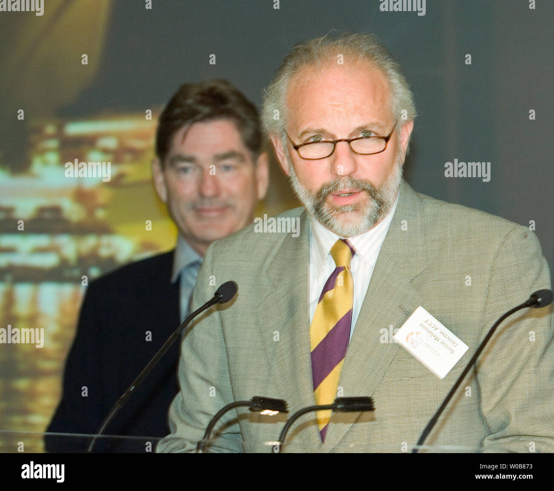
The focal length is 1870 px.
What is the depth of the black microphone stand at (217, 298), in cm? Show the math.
Opposite edges: (237, 284), (89, 444)
Real span across the view ≈ 26.1 cm
Apparent span = √((237 - 89)² + (444 - 284)²) = 218 px
Distance from the camera = focal length × real span / apparent span = 1870 × 26.1 / 218 = 223.9 cm
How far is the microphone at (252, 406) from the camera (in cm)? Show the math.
Opposite edges: (197, 445), (286, 403)
Real span across the view ≈ 11.4 cm
Apparent span = √((286 - 197)² + (445 - 403)²) = 98 px
Distance from the camera = focal length × real span / apparent span = 1870 × 11.4 / 98 = 217.5 cm
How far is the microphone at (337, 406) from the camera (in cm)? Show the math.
Opposite edges: (273, 445), (373, 400)
Real span across the view ≈ 12.3 cm
Apparent span = √((373 - 273)² + (445 - 400)²) = 110 px
Distance from the camera = focal length × real span / apparent span = 1870 × 12.3 / 110 = 209.1 cm
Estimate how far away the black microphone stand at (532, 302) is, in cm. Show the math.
Opposite edges: (553, 292), (412, 450)
Real span across the view ≈ 24.6 cm
Apparent span = √((553 - 412)² + (450 - 292)²) = 212 px
Distance from the camera = focal length × real span / apparent span = 1870 × 24.6 / 212 = 217.0 cm
